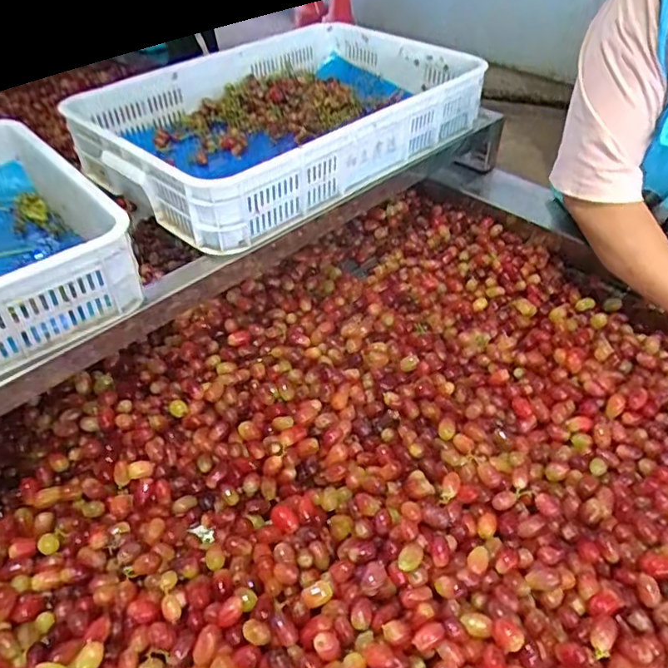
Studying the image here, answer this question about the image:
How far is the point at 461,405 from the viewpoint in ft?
2.421

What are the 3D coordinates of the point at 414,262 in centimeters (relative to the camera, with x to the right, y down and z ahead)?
(13.6, -12.0, 96.8)

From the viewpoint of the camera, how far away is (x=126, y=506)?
0.650m

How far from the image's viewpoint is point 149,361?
795 mm

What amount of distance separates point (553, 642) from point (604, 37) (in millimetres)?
660

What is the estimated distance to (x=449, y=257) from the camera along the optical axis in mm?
973

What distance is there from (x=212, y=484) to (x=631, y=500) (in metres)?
0.470

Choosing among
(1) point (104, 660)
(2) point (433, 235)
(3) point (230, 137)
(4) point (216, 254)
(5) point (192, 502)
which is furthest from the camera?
(2) point (433, 235)

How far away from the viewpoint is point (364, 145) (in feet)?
2.612

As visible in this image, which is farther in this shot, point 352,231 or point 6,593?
point 352,231

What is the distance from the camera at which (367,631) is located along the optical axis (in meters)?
0.512

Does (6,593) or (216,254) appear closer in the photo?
(6,593)

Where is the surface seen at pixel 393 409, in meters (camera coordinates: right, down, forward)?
(0.075, 0.097, 0.736)

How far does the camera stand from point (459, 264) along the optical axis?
96.0 centimetres

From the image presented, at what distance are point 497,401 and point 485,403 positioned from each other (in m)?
0.016

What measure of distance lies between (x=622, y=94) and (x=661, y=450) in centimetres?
42.9

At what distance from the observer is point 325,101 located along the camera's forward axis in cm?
94.8

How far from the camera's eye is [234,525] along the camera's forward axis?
24.89 inches

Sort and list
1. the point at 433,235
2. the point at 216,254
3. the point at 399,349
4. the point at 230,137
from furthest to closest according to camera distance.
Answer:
the point at 433,235 → the point at 230,137 → the point at 399,349 → the point at 216,254

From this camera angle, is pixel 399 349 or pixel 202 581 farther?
pixel 399 349

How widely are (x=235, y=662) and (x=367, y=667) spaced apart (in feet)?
0.395

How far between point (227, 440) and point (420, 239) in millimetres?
510

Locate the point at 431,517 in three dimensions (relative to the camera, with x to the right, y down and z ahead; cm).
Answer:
(10.0, 18.9, 59.4)
